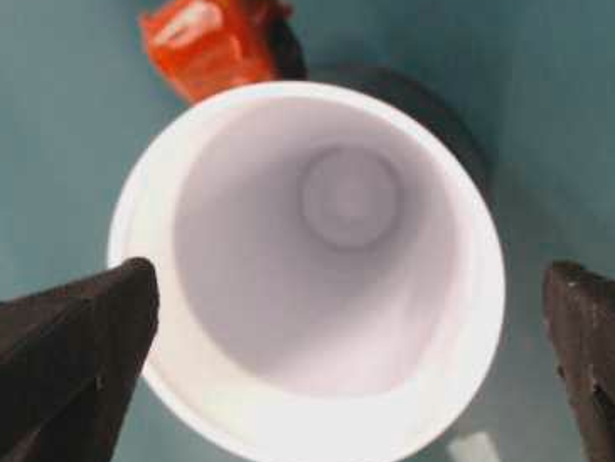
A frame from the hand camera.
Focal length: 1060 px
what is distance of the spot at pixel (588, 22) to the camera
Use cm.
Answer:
It's 27.0 cm away.
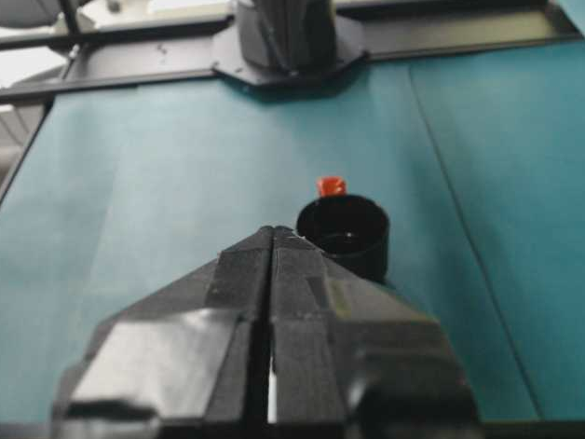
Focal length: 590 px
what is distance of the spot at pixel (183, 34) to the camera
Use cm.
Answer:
It's 91.1 cm away.
